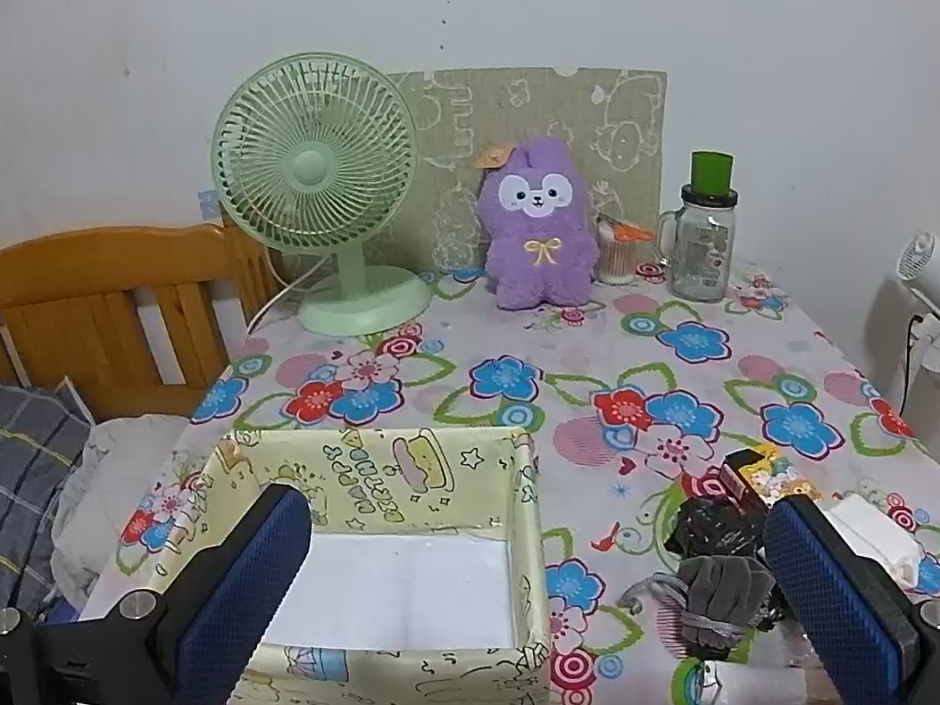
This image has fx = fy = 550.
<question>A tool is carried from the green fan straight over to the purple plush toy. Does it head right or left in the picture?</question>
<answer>right</answer>
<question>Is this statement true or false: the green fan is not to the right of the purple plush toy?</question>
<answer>true</answer>
